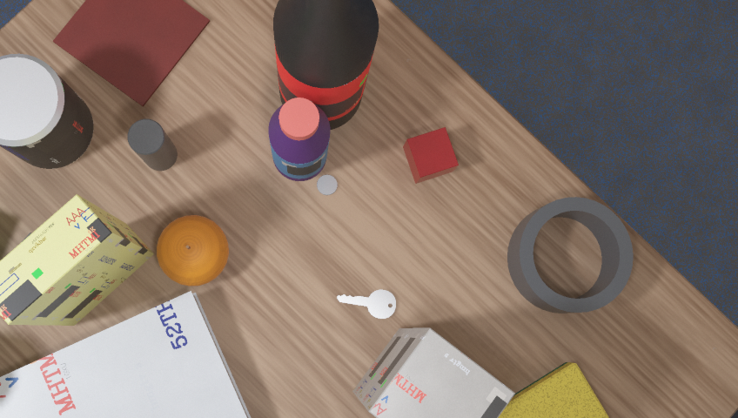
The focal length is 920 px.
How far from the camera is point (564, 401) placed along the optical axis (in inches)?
31.47

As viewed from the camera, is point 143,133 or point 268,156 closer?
point 143,133

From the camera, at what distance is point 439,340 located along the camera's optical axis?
2.036 ft

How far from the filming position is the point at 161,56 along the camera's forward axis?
0.834m

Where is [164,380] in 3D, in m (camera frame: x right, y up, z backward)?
(-0.170, -0.143, -0.768)

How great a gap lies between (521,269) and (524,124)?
1025mm

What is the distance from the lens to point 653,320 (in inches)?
33.05

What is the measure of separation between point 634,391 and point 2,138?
1.898 ft

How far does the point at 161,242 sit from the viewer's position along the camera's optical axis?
0.772 metres

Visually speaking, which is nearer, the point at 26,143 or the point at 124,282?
the point at 26,143

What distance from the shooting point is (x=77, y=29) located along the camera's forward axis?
32.75 inches

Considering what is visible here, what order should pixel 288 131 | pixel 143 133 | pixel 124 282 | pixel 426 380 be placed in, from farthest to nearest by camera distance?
pixel 124 282
pixel 143 133
pixel 288 131
pixel 426 380

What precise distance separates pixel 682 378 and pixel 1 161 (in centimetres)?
64.1

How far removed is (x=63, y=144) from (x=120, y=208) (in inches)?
3.31

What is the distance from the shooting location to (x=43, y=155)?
29.84 inches

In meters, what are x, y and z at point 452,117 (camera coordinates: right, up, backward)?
(0.078, 0.084, -0.850)

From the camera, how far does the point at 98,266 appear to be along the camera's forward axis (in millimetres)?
686
